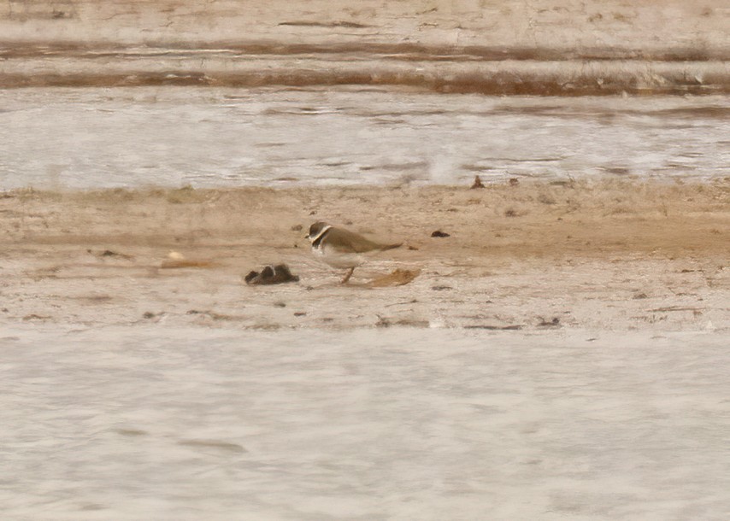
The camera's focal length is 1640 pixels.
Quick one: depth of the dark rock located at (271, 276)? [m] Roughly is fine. roughly 2.7 m
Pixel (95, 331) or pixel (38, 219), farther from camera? pixel (38, 219)
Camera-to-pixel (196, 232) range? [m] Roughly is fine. roughly 2.9 m
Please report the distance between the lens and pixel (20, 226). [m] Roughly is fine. roughly 2.9 m
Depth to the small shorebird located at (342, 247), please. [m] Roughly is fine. roughly 2.8 m
